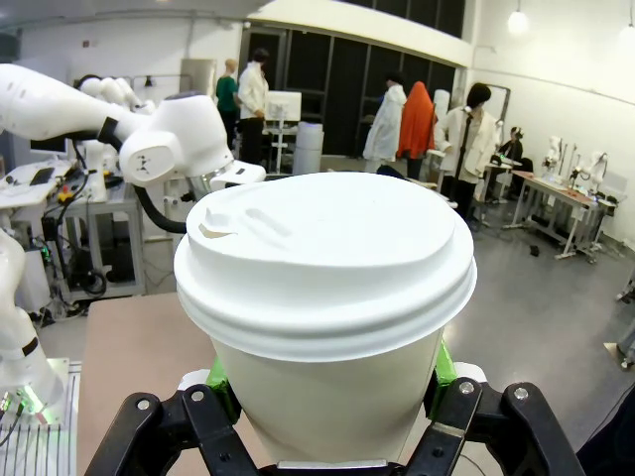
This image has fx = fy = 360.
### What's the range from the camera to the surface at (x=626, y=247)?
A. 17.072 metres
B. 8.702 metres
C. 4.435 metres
C.

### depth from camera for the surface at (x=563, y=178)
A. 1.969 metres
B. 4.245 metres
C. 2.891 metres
B.

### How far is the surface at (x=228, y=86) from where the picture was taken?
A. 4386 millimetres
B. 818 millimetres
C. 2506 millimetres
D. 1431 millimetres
A.

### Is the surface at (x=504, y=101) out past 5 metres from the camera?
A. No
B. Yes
B.

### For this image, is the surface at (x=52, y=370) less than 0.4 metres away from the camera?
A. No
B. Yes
A.

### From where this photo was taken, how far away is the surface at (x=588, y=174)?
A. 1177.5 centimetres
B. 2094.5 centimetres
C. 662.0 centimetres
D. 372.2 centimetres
D.

